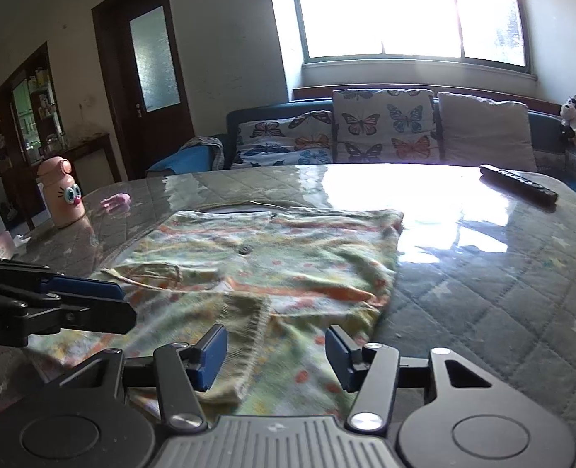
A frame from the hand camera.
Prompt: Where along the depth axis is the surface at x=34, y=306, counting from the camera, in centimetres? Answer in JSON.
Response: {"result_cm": 10.8}

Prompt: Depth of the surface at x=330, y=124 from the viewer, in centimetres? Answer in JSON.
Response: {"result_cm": 172.7}

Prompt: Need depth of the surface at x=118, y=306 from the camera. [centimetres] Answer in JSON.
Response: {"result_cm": 15.1}

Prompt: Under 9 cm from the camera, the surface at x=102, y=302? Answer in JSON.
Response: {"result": false}

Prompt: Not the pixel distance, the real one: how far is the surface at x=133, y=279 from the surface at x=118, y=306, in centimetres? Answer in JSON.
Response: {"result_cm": 18.7}

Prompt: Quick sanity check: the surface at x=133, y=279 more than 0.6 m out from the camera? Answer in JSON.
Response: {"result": false}

